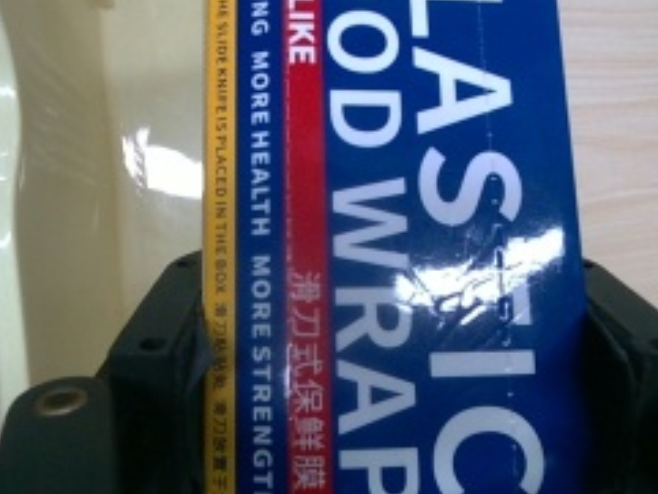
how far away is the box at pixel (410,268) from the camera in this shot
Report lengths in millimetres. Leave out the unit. 86
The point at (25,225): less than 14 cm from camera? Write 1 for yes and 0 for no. 0
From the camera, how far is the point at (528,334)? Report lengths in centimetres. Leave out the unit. 8.5
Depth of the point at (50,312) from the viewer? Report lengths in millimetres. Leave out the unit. 213
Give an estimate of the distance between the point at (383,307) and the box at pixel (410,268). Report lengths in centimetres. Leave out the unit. 0.7
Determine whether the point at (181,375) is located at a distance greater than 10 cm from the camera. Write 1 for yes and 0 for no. 0
